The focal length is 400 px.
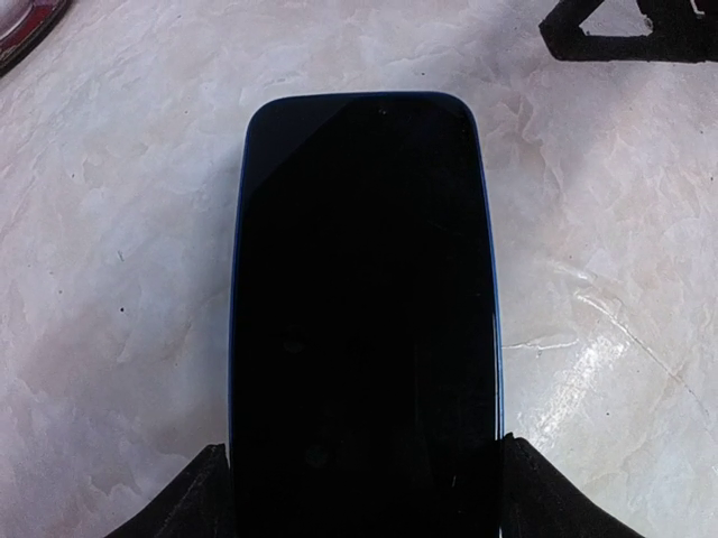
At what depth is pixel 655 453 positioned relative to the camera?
0.119 meters

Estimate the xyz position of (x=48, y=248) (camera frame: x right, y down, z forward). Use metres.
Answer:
(-0.148, -0.010, 0.148)

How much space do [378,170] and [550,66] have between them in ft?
0.468

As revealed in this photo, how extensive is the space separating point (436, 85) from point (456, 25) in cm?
5.3

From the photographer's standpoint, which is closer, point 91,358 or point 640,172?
point 91,358

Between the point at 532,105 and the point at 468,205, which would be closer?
the point at 468,205

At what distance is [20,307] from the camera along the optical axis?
13.9 centimetres

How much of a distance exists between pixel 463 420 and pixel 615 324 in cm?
8.9

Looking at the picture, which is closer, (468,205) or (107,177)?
(468,205)

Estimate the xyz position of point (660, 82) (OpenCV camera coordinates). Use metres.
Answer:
(0.187, -0.117, 0.178)

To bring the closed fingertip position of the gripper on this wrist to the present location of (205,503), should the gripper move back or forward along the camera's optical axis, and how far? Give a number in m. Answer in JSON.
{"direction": "back", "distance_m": 0.018}

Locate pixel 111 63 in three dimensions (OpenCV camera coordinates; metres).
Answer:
(-0.150, -0.125, 0.184)

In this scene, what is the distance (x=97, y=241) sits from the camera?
148mm

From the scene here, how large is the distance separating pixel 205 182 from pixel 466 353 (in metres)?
0.123

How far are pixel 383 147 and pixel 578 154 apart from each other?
0.107m

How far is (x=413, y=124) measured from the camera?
4.41 inches

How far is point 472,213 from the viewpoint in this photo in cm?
10.5

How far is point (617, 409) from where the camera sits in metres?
0.125

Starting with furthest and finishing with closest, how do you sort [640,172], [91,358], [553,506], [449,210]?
[640,172]
[91,358]
[449,210]
[553,506]

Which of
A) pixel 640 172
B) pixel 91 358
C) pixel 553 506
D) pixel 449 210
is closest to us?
pixel 553 506

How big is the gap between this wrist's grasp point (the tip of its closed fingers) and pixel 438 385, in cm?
2.9

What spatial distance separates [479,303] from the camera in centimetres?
9.9

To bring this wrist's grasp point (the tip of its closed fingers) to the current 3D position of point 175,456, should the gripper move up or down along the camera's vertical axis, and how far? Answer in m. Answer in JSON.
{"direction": "down", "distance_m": 0.018}

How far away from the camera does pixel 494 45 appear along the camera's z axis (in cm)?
18.0

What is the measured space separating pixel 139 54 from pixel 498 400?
0.248 metres

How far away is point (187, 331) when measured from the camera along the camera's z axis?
13.7 centimetres

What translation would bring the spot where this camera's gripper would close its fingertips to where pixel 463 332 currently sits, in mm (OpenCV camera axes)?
(25, -35, 3)
